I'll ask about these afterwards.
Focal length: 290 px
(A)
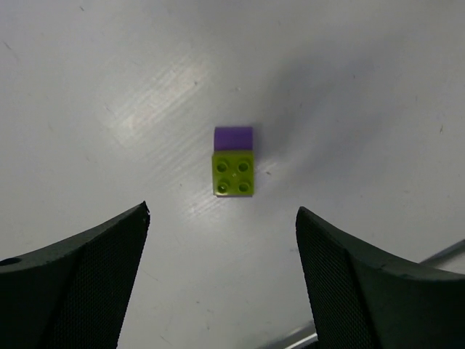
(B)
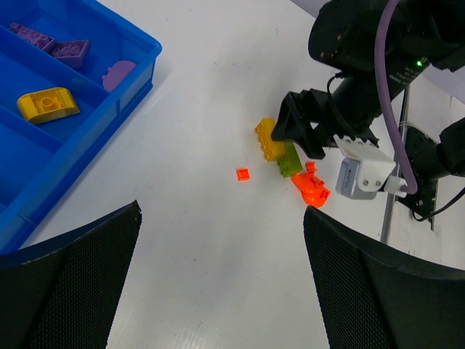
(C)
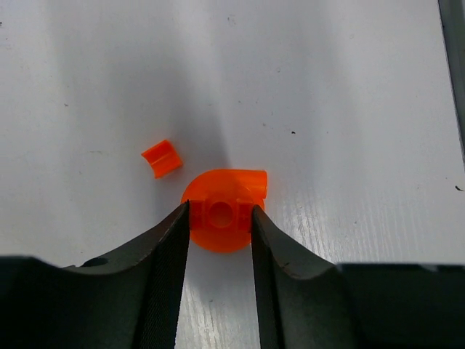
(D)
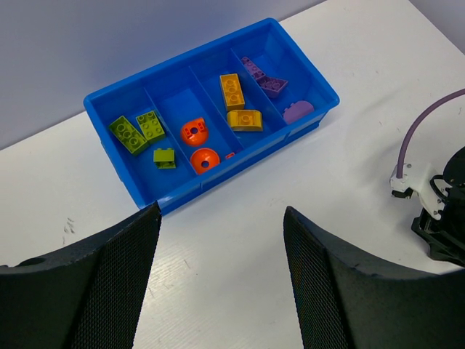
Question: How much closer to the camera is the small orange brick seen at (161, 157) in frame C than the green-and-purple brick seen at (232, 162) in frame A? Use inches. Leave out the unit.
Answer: 2.3

